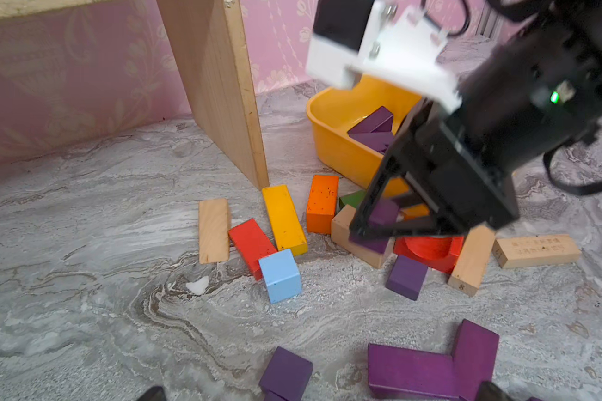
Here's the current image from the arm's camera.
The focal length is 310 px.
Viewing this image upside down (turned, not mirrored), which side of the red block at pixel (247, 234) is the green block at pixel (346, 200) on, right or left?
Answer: left
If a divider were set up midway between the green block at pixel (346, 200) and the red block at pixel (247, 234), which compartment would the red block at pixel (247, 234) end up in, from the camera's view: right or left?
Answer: left
